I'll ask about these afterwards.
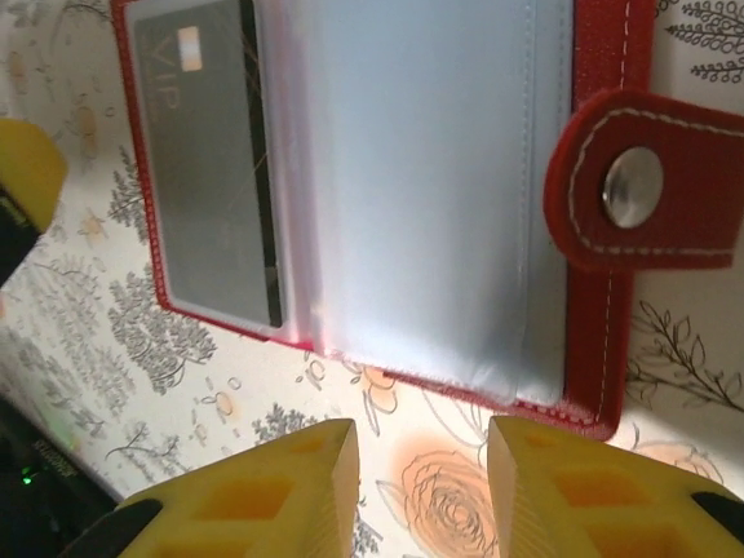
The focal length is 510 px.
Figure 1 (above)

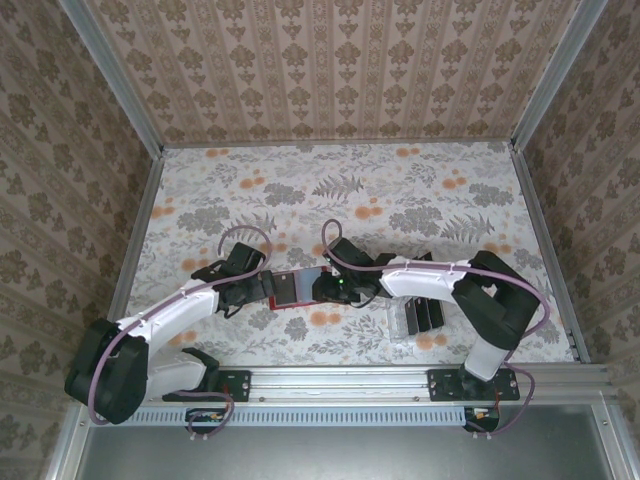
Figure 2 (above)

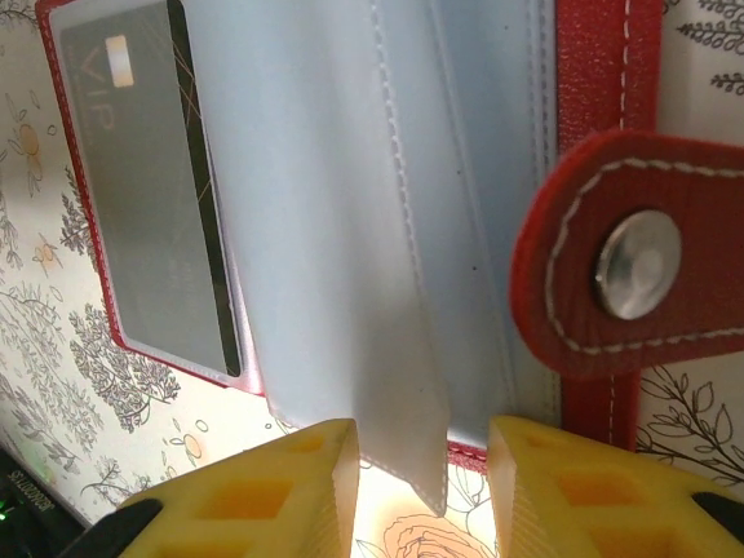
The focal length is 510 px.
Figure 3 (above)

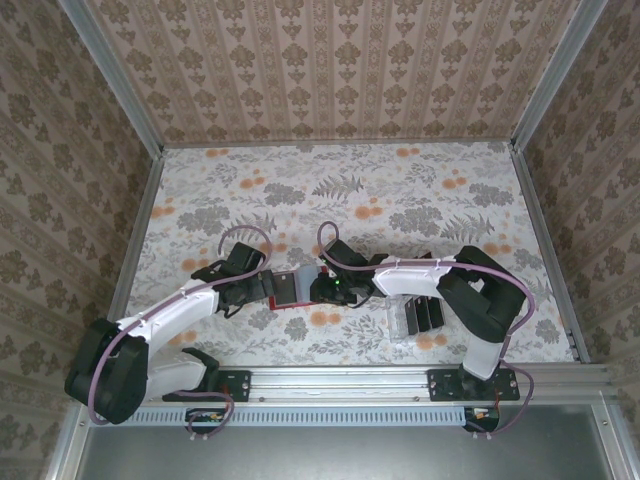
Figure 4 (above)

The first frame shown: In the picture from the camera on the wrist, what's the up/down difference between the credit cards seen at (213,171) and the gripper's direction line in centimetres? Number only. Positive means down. -3.2
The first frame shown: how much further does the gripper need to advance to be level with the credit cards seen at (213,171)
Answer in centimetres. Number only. 6.7
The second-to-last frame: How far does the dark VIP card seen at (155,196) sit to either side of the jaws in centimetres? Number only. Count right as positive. -6.5
